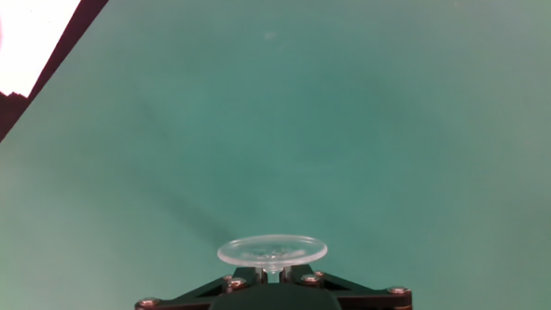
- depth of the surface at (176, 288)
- about 43.7cm
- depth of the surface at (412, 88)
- about 43.7cm
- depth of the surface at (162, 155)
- about 43.9cm
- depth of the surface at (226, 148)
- about 43.8cm
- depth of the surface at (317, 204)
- about 43.7cm
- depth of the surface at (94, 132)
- about 44.0cm
